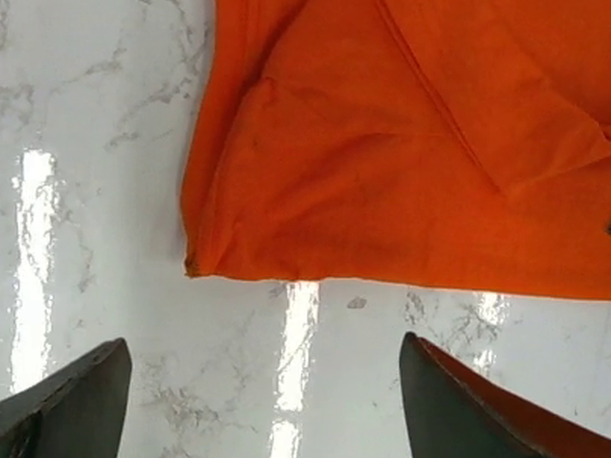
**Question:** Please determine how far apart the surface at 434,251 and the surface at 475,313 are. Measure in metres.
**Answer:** Around 0.050 m.

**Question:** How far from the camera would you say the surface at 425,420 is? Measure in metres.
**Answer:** Around 0.126 m.

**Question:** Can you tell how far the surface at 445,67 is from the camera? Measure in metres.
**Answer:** Around 0.316 m.

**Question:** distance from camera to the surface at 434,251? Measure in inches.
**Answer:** Around 13.0 in.

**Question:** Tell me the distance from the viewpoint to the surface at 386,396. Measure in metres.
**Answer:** Around 0.340 m.

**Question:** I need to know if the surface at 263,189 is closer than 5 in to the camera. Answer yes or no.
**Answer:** No.

